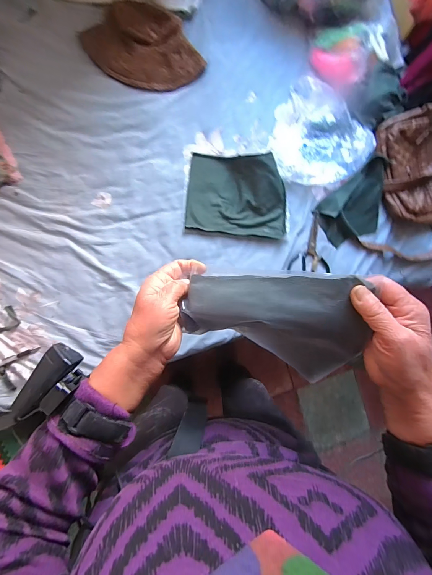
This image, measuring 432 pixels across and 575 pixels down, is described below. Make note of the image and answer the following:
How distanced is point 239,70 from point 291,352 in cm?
79.7

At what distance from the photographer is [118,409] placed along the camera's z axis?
277mm

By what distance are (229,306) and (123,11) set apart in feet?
2.852

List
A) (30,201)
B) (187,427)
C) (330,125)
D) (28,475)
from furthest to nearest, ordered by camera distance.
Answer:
(330,125)
(30,201)
(187,427)
(28,475)

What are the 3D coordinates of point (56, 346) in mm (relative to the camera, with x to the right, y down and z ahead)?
(-160, 59, 282)

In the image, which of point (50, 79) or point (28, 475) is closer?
point (28, 475)

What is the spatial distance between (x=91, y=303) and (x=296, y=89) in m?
0.836

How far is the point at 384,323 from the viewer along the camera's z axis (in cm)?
25.6

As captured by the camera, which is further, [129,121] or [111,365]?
[129,121]

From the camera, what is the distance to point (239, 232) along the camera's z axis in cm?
75.8

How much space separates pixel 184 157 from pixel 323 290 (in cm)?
62.8

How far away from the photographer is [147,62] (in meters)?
0.751

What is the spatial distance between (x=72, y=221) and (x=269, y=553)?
2.443ft

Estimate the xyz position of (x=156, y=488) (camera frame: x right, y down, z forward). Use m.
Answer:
(-0.044, 0.148, 0.206)

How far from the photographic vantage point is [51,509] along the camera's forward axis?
25.2 cm

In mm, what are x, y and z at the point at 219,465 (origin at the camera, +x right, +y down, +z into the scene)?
(3, 144, 228)

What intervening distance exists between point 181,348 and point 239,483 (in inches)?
20.53

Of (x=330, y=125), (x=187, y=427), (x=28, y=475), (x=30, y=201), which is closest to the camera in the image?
(x=28, y=475)

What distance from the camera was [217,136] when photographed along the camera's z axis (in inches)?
30.79

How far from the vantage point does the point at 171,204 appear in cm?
74.8

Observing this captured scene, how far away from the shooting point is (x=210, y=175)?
2.511ft

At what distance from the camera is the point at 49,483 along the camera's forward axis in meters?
0.252

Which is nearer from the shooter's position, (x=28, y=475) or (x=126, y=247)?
(x=28, y=475)
